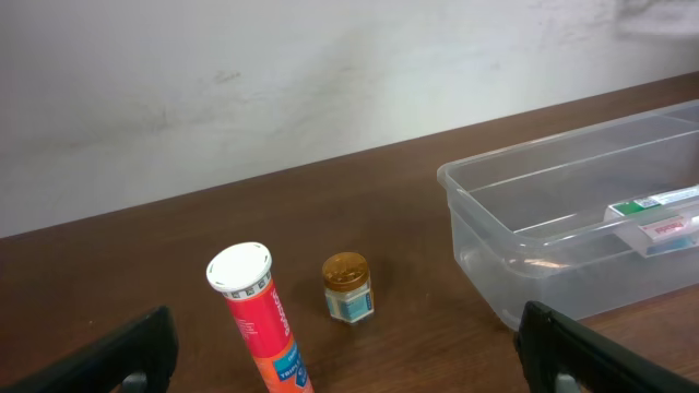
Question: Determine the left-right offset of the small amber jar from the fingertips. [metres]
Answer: 0.004 m to the left

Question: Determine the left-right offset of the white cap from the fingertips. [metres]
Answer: 0.054 m to the left

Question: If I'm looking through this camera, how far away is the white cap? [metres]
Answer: Around 0.178 m

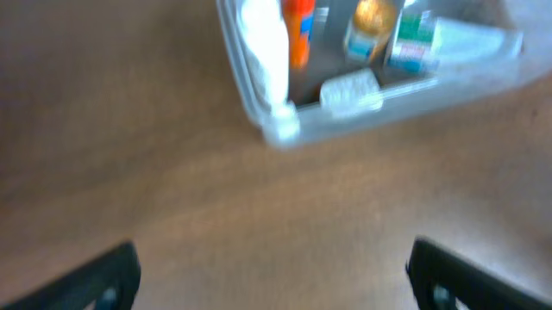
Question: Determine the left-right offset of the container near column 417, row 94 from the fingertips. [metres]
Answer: 0.148 m to the right

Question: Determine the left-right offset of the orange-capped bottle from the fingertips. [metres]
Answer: 0.021 m to the right

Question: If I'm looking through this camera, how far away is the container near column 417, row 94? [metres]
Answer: Around 0.294 m

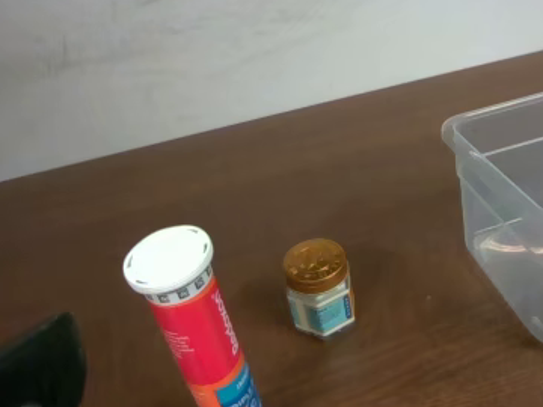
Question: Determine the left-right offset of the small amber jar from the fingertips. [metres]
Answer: 0.005 m to the left

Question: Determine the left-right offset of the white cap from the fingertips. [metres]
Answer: 0.055 m to the left

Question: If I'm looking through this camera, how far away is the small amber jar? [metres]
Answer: Around 0.294 m

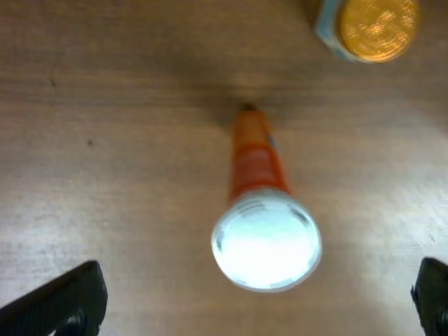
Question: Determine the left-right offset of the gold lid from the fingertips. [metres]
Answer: 0.058 m to the right

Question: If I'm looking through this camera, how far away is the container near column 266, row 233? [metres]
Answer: Around 0.098 m

